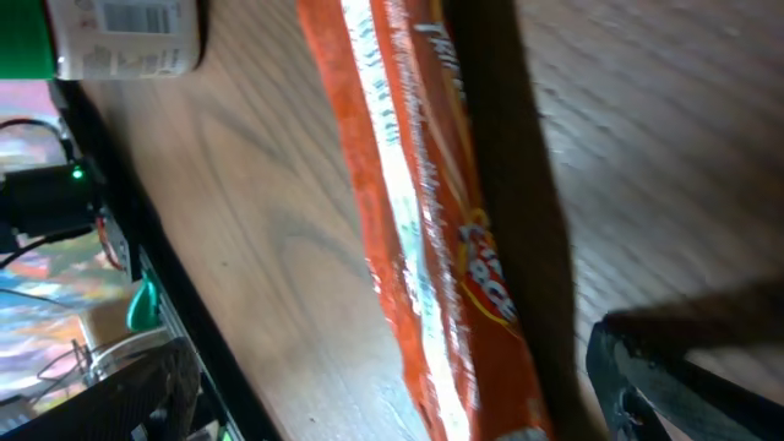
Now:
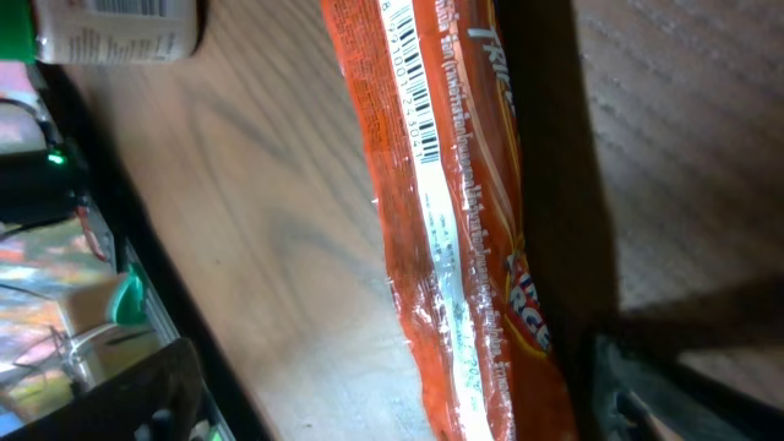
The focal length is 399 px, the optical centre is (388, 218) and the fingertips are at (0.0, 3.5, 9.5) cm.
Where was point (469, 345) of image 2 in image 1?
[434, 313]
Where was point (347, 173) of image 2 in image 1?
[334, 169]
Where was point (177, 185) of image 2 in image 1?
[186, 192]
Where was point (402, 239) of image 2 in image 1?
[375, 220]
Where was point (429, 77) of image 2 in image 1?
[386, 70]
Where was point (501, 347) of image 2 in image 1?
[460, 313]
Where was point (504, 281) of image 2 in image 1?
[459, 251]
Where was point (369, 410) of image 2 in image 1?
[364, 399]
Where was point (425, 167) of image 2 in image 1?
[388, 150]
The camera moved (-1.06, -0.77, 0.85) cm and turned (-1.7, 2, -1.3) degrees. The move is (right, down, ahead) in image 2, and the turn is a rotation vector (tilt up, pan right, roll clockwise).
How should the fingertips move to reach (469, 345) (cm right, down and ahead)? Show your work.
In image 1: (434, 313)
Lens distortion: small
Corrected for the turn = (434, 313) rotated by (1.7, -2, 1.3) degrees = (418, 301)
Disparity in x = 418 - 469 = -51 px
Pixels from centre = 418 - 388 = 30 px
Depth = (focal length × move right - pixels from centre × move ahead) / disparity = (399 × (-1.06) - 30 × 0.85) / (-51) = (-422.94 - 25.5) / (-51) = -448.44 / (-51) = 8.8 cm
Right of the camera = (x - centre x) × depth / focal length = (469 - 388) × 8.8 / 399 = 1.8 cm
Down from the camera = (y - centre y) × depth / focal length = (345 - 218) × 8.8 / 399 = 2.8 cm
Offset = (right, down, depth) - fingertips = (1.8, 2.8, 8.8) - (0.0, 3.5, 9.5) = (1.8, -0.7, -0.7) cm
Between the fingers? yes
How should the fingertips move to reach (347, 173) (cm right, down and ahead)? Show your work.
In image 1: (334, 169)
Lens distortion: small
Corrected for the turn = (334, 169) rotated by (1.7, -2, 1.3) degrees = (321, 155)
Disparity in x = 321 - 347 = -26 px
Pixels from centre = 321 - 388 = -67 px
Depth = (focal length × move right - pixels from centre × move ahead) / disparity = (399 × (-1.06) - (-67) × 0.85) / (-26) = (-422.94 - (-56.95)) / (-26) = -365.99 / (-26) = 14.1 cm
Right of the camera = (x - centre x) × depth / focal length = (347 - 388) × 14.1 / 399 = -1.4 cm
Down from the camera = (y - centre y) × depth / focal length = (173 - 218) × 14.1 / 399 = -1.6 cm
Offset = (right, down, depth) - fingertips = (-1.4, -1.6, 14.1) - (0.0, 3.5, 9.5) = (-1.4, -5.1, 4.6) cm
Between the fingers? no
